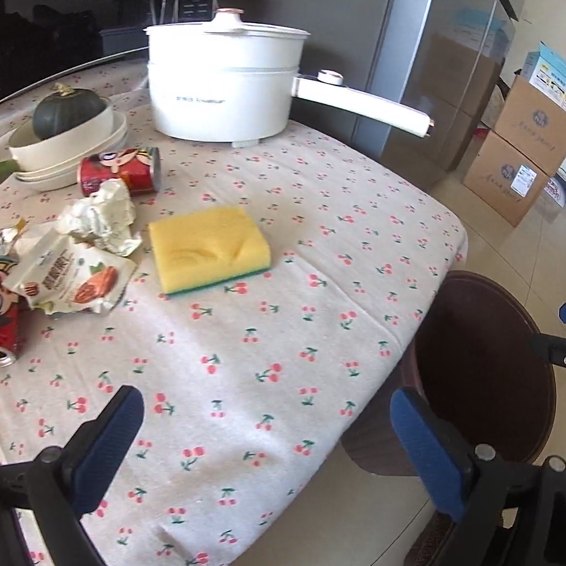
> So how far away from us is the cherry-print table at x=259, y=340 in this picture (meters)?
~0.22 meters.
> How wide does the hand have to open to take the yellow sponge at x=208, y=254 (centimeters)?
~9 centimeters.
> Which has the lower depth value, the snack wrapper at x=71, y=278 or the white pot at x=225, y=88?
The snack wrapper.
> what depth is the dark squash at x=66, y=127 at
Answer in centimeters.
~26 centimeters.
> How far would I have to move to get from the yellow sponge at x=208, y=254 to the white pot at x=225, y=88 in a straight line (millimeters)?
~242 millimeters.
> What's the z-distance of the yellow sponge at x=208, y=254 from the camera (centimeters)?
~22 centimeters.
